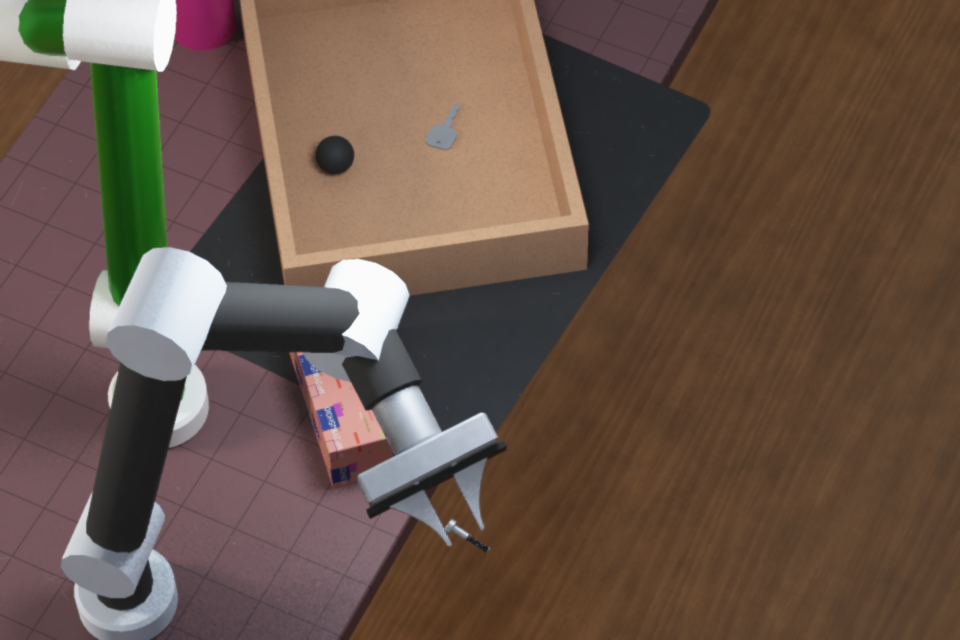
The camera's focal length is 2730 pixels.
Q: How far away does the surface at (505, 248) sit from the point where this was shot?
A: 2.67 m.
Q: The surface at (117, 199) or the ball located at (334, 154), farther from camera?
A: The ball located at (334, 154).
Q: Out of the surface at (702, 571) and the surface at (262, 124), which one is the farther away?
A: The surface at (702, 571).
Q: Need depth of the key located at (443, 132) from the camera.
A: 2.82 m.
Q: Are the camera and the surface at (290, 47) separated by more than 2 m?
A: Yes.
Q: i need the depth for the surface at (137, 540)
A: 2.38 m.
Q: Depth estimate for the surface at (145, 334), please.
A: 2.05 m.
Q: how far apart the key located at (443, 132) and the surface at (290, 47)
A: 0.20 m.
